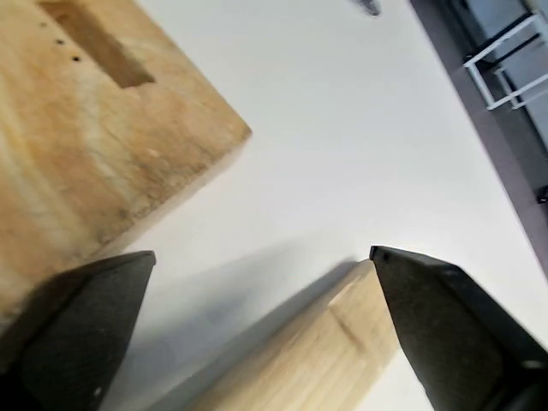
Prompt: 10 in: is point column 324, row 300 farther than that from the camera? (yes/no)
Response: no

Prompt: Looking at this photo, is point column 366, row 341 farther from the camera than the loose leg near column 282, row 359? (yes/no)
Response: yes

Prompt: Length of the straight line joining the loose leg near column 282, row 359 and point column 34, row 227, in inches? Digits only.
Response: 3.7

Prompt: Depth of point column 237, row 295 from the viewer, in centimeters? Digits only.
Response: 12.3

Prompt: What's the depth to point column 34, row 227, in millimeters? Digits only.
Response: 77

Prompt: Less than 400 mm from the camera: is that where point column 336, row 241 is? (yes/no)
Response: yes

